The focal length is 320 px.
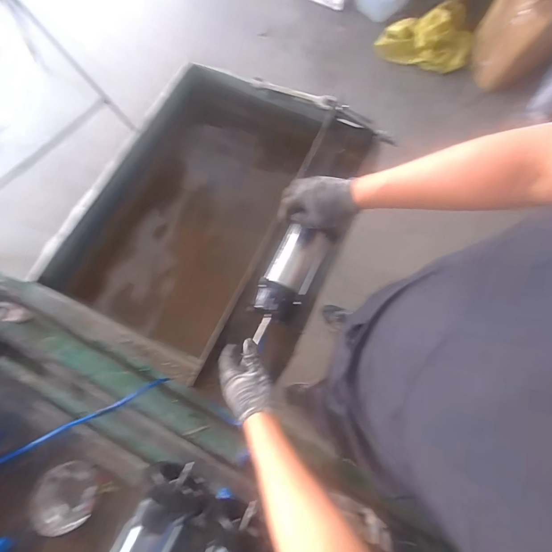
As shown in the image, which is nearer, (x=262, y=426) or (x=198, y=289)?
(x=262, y=426)

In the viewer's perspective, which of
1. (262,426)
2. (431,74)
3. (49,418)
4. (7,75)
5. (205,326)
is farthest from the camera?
(431,74)

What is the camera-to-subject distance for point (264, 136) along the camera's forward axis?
37.33 inches

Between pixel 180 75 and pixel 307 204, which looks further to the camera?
pixel 180 75

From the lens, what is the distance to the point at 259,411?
49.0cm

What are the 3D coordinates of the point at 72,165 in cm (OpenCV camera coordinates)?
(-108.7, -59.1, 170.6)

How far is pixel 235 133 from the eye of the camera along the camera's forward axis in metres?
0.977

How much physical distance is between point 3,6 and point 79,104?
1.839 feet

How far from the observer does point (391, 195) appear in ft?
1.558

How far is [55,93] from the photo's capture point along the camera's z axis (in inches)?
65.97

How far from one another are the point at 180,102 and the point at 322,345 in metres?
1.016

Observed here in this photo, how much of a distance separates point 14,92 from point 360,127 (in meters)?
1.663

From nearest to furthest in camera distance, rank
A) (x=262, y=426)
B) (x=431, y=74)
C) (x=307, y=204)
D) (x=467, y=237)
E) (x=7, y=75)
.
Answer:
(x=262, y=426) → (x=307, y=204) → (x=467, y=237) → (x=7, y=75) → (x=431, y=74)

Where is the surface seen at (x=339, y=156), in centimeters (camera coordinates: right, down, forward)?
(17.8, -33.2, 89.1)

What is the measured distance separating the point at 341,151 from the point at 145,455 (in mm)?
856

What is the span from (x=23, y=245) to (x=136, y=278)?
122.2 cm

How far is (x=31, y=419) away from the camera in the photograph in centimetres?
61.0

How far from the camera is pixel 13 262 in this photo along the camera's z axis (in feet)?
5.324

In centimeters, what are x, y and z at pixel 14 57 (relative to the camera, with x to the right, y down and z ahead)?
(-114.5, -95.4, 139.9)

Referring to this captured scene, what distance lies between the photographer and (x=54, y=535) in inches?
21.89

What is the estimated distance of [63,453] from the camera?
0.600m

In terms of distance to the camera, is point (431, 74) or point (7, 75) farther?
point (431, 74)

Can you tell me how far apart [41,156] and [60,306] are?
1.381 m
